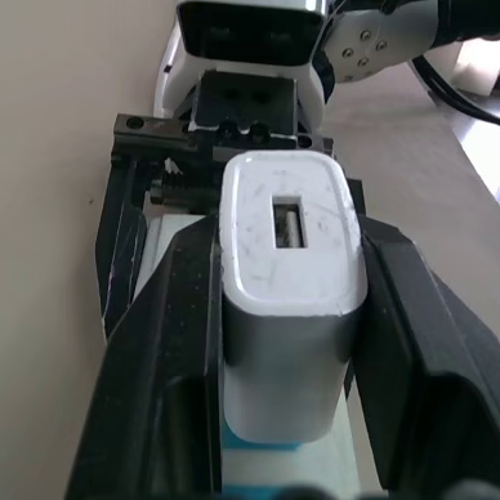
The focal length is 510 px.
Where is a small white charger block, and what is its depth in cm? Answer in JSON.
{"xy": [286, 307], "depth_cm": 7.3}
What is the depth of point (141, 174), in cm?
17.7
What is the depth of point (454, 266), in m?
0.223
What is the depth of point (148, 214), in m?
0.186
